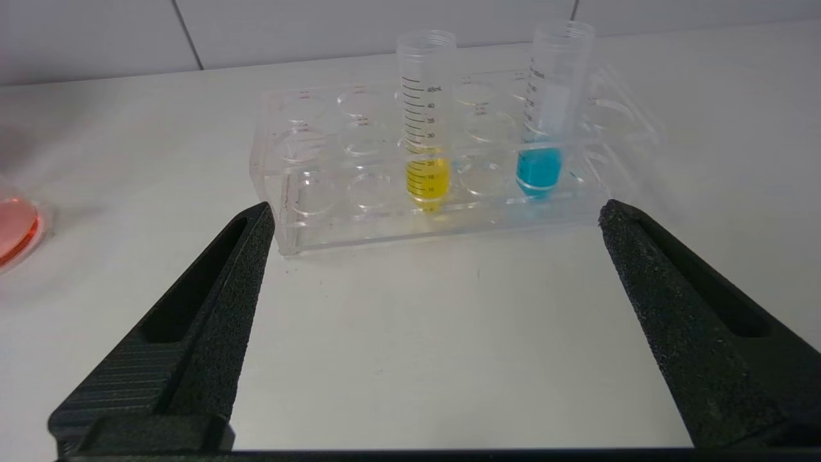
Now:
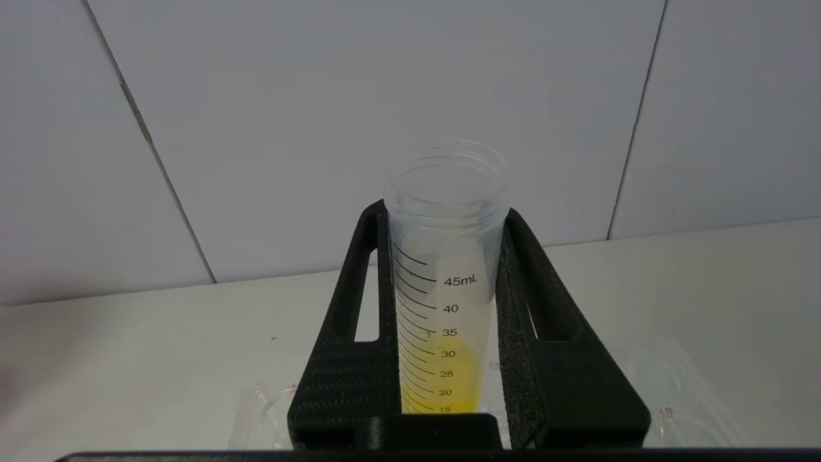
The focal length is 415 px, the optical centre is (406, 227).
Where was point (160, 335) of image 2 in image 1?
[160, 108]
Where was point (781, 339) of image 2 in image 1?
[691, 111]
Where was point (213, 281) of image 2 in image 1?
[200, 68]
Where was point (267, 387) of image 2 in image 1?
[267, 140]
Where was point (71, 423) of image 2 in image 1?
[97, 164]
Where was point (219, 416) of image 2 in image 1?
[229, 158]
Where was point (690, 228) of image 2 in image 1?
[640, 36]
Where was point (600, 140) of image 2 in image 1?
out of view
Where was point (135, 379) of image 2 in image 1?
[146, 137]
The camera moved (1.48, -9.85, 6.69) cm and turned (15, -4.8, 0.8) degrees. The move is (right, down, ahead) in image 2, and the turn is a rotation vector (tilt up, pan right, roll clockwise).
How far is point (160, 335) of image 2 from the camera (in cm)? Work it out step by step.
Same point in image 1: (160, 108)
Lens distortion: small
Without the rotation = (160, 108) rotated by (-15, 4.8, -0.8) degrees = (212, 225)
Parallax in y = 225 − 335 = -110 px
Pixels from centre = 225 − 227 = -2 px
Depth = (focal length × move down − pixels from centre × move ahead) ÷ parallax = (415 × (-9.85) − (-2) × 6.69) ÷ (-110) = (-4087.75 − (-13.38)) ÷ (-110) = -4074.37 ÷ (-110) = 37.0 cm
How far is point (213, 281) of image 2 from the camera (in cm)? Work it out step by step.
Same point in image 1: (200, 68)
Lens distortion: small
Without the rotation = (200, 68) rotated by (-15, 4.8, -0.8) degrees = (251, 189)
Parallax in y = 189 − 281 = -92 px
Pixels from centre = 189 − 227 = -38 px
Depth = (focal length × move down − pixels from centre × move ahead) ÷ parallax = (415 × (-9.85) − (-38) × 6.69) ÷ (-92) = (-4087.75 − (-254.22)) ÷ (-92) = -3833.53 ÷ (-92) = 41.7 cm
